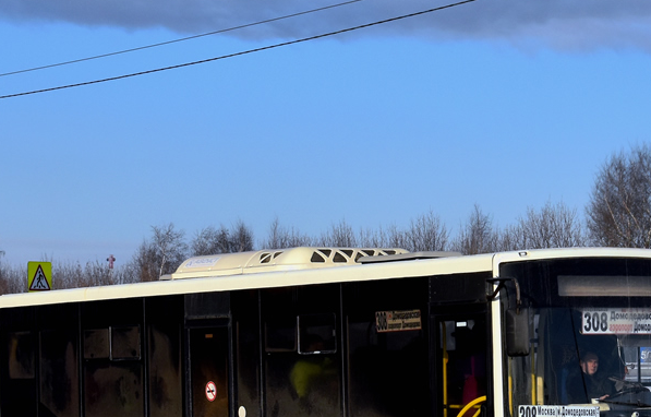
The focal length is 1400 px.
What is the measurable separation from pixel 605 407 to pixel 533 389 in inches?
26.2

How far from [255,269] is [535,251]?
14.0ft

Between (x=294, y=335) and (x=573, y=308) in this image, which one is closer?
(x=573, y=308)

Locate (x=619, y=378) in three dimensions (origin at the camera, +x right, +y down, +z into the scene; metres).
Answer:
(2.51, 1.45, 11.76)

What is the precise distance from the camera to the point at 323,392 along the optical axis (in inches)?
529

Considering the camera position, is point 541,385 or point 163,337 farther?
point 163,337

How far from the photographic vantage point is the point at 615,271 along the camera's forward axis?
471 inches

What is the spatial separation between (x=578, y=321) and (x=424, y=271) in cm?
155

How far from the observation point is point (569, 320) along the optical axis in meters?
11.6

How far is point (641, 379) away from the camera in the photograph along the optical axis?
1185cm

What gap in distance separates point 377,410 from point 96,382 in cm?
485

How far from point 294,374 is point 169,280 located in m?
2.67

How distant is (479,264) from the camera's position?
39.0 feet

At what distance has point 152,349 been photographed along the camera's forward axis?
15.7 metres

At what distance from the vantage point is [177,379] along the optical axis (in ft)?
50.1

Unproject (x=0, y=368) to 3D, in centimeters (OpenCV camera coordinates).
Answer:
(-413, 204, 1820)

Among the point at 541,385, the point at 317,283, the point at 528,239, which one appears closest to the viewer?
the point at 541,385

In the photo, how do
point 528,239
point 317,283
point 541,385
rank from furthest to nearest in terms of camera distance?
point 528,239 → point 317,283 → point 541,385

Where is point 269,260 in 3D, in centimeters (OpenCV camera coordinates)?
(-59, 55, 1492)

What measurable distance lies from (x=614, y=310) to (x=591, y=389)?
2.39ft

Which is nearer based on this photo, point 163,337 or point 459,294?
point 459,294

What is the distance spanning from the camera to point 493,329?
11.6 metres

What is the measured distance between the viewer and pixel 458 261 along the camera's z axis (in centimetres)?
1213
